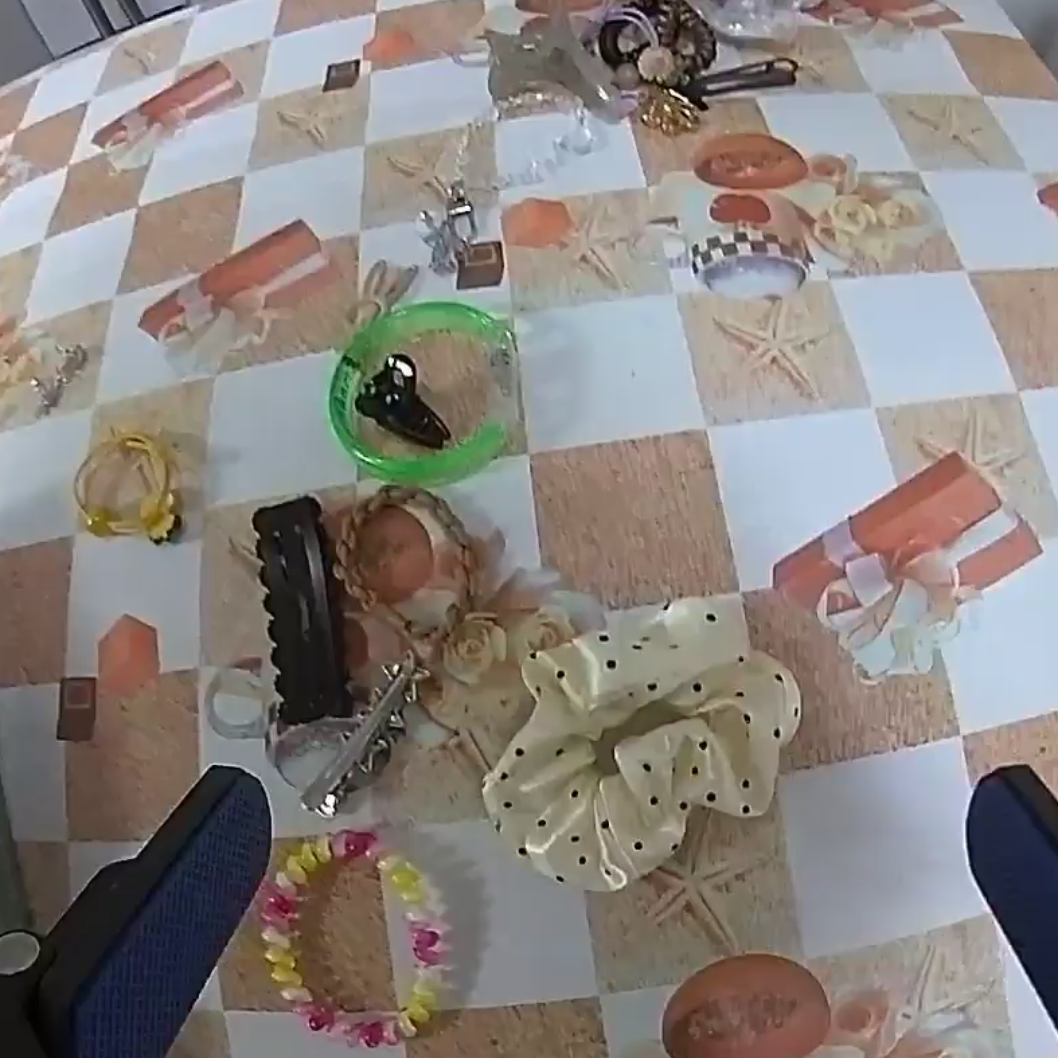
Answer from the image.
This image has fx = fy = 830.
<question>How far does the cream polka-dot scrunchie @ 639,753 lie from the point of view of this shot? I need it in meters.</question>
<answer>The cream polka-dot scrunchie @ 639,753 sits about 0.231 m away.</answer>
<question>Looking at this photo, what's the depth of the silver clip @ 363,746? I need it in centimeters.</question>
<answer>The depth is 25.7 cm.</answer>
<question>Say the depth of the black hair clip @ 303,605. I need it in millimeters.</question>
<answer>Depth: 279 mm.</answer>
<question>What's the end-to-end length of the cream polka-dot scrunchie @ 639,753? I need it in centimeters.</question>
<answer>That's around 10.0 cm.</answer>
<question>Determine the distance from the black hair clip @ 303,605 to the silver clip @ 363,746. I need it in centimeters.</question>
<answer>Roughly 5.7 cm in a straight line.</answer>
